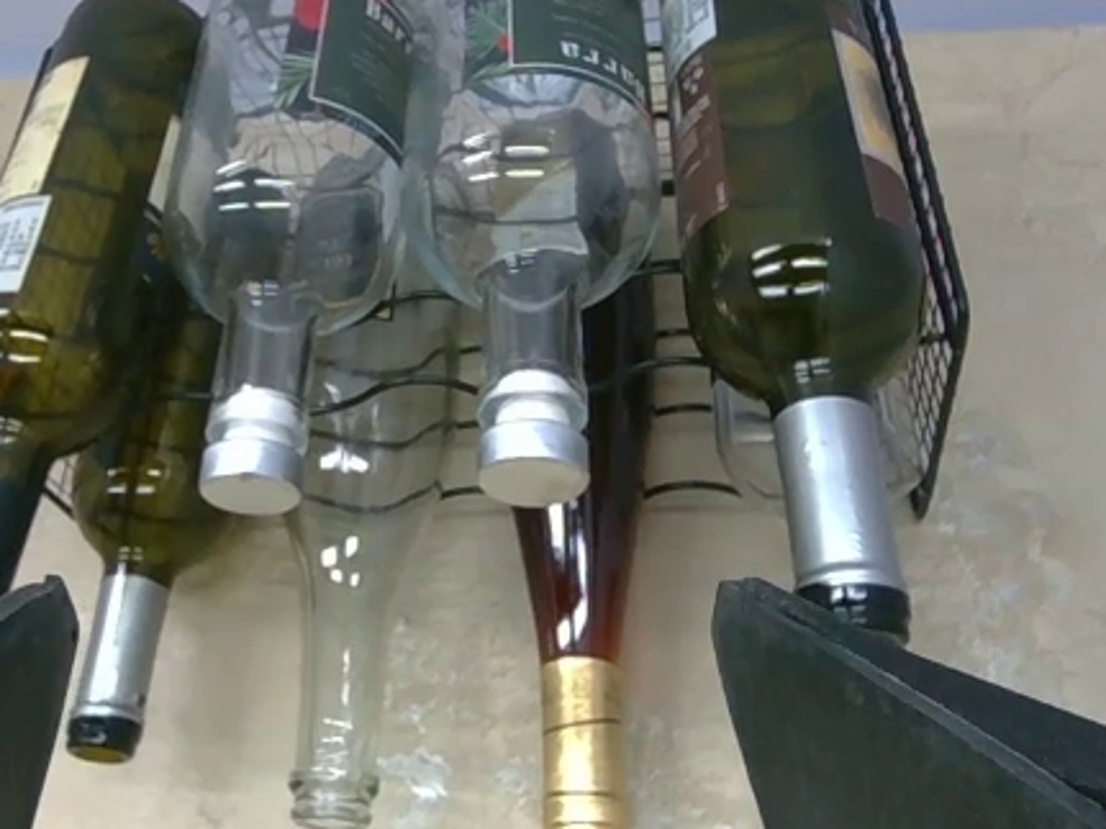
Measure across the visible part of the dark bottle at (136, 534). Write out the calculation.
True size ≈ 5.6 cm
Edge pixels: (84, 533), (218, 536)
Apparent size = sqrt((218 - 84)^2 + (536 - 533)^2) = 134 px
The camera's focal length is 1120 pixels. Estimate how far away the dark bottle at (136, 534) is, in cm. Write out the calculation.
Distance from the camera = focal length * true size / apparent size = 1120 * 5.6 / 134 = 46.8 cm
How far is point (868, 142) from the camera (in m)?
0.351
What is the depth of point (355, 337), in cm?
46.6
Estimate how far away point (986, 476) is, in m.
0.461
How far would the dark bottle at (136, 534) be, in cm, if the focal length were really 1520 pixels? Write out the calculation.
Distance from the camera = focal length * true size / apparent size = 1520 * 5.6 / 134 = 63.5 cm
